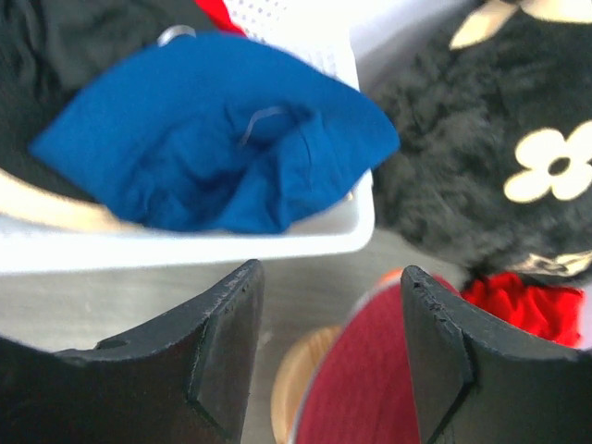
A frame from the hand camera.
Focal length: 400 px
What depth does the camera see the black hat at (x=28, y=55) at?

around 9.8 inches

Would a move to the left bring the gripper in line with the black hat at (x=28, y=55)? (yes/no)

yes

